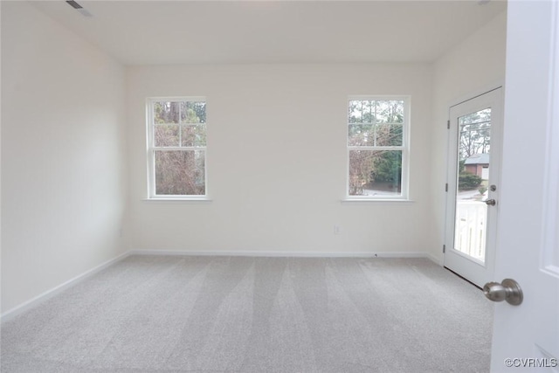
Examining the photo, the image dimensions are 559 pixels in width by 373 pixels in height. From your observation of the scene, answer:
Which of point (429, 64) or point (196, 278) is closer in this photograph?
point (196, 278)

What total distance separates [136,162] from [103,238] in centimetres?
112

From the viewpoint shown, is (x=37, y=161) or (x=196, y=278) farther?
(x=196, y=278)

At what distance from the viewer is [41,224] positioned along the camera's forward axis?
2445 millimetres

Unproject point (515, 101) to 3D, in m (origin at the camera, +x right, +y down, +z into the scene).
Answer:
(0.55, -0.20, 0.61)

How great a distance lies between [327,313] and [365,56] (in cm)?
306

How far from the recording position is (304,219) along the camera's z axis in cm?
372

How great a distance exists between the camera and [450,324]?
2.09 meters

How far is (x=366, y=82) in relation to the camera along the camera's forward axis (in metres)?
3.60

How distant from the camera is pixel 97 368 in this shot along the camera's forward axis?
1.64 metres

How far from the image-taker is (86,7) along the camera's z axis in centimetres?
238

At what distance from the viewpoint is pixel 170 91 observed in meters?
3.69

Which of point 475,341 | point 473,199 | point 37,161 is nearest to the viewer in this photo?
point 475,341

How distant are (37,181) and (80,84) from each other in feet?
3.92

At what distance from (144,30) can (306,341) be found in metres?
3.31

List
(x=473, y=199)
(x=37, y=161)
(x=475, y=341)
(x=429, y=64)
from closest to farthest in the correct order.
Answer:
1. (x=475, y=341)
2. (x=37, y=161)
3. (x=473, y=199)
4. (x=429, y=64)

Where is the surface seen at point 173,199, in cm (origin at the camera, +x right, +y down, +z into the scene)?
(-152, 19, 375)

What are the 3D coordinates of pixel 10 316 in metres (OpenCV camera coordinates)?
(-2.21, 1.07, 2.15)

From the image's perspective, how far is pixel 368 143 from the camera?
3744 millimetres

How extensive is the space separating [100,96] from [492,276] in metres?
4.80

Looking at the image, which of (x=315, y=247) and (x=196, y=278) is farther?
(x=315, y=247)

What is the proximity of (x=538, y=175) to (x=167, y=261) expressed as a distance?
12.3ft

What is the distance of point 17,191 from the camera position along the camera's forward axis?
2.21 meters
